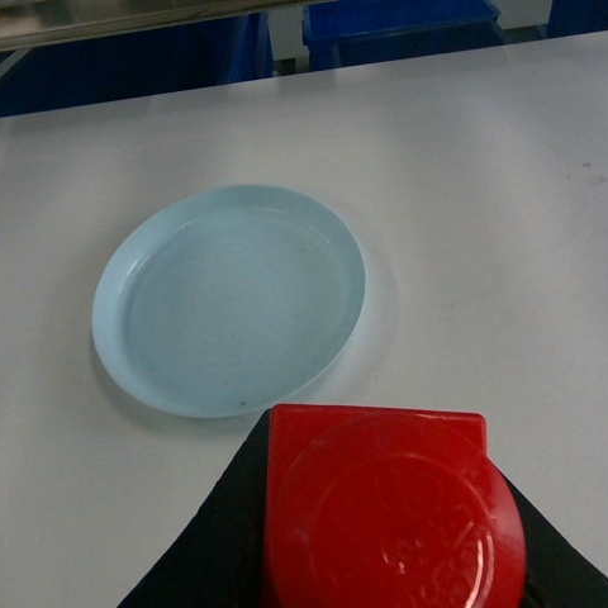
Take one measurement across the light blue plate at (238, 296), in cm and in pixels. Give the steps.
Actual size ≈ 18.4 cm
Edge pixels: (103, 364), (354, 239)
Size in the image = √((354 − 103)² + (364 − 239)²) = 280 px
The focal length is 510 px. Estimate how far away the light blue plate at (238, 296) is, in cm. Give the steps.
Distance from the camera = focal length × actual size / size in the image = 510 × 18.4 / 280 = 33.5 cm
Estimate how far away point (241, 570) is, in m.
0.063
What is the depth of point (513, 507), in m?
0.066
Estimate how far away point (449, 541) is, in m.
0.061
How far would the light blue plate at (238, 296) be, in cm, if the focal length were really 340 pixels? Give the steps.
Distance from the camera = focal length × actual size / size in the image = 340 × 18.4 / 280 = 22.3 cm
